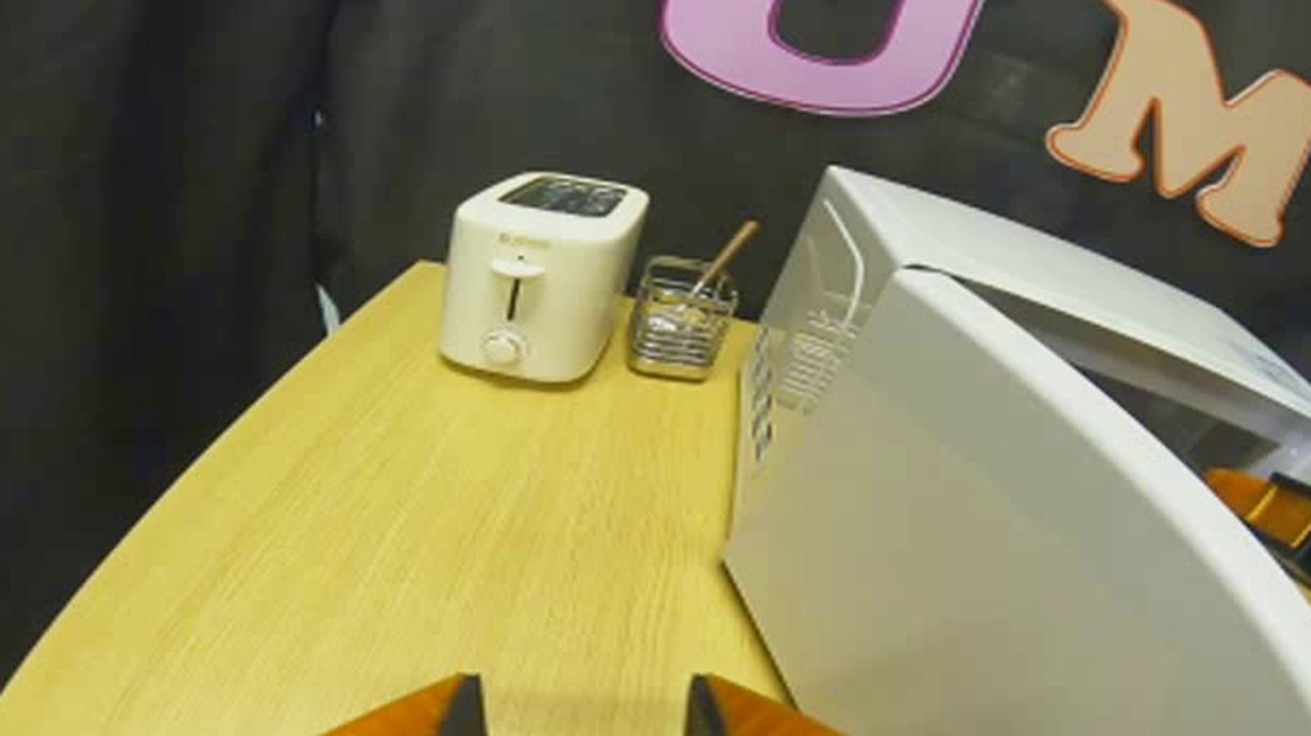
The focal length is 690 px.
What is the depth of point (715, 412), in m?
0.535
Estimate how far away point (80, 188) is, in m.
0.366
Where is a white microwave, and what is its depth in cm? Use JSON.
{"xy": [1040, 625], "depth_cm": 16.7}
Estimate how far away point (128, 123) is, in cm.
37.9
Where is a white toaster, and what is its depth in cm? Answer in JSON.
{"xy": [543, 231], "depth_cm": 43.7}
